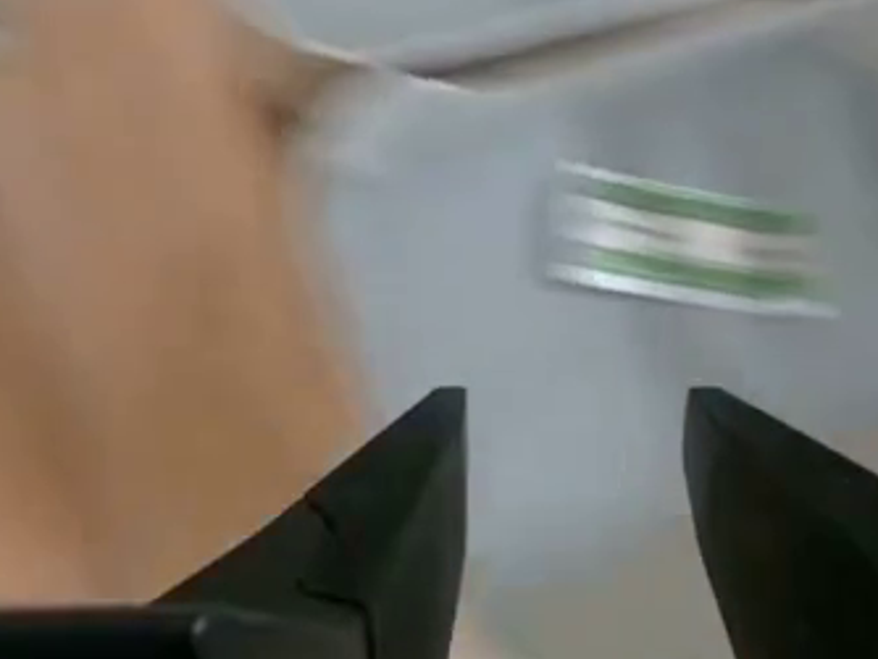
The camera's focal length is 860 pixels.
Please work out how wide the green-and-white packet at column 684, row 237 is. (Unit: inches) 1.3 inches
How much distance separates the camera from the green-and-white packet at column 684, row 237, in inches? 9.8 inches
